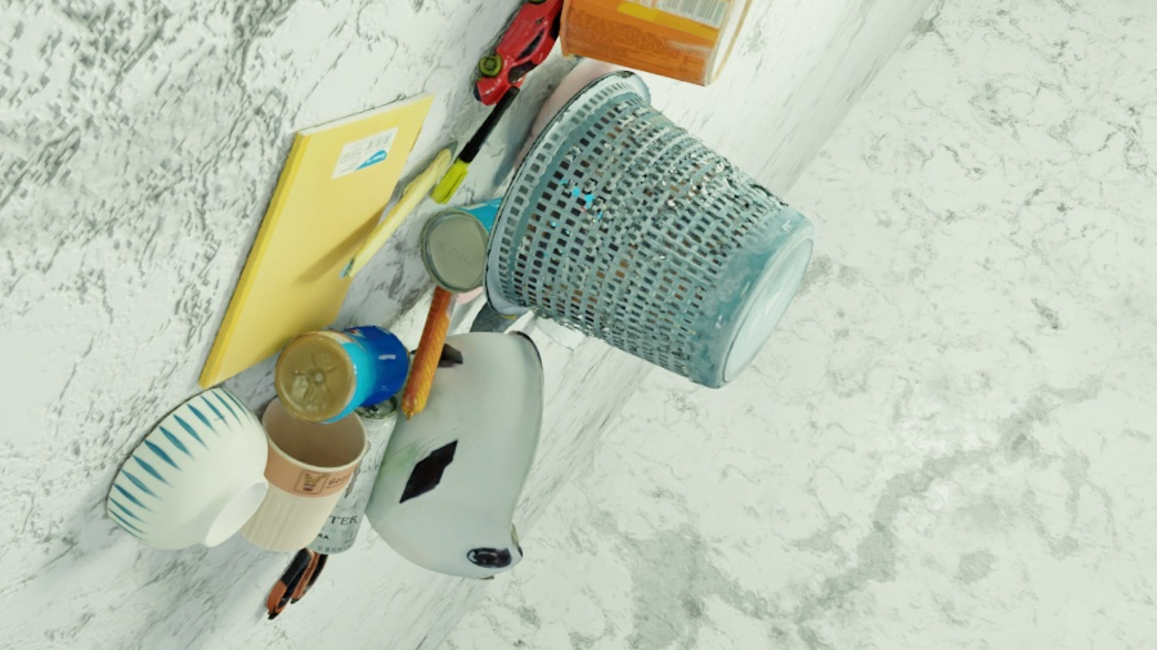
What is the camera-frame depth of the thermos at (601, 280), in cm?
148.7
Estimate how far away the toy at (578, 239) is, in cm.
122.7
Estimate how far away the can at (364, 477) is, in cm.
100.6
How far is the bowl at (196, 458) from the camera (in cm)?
80.7
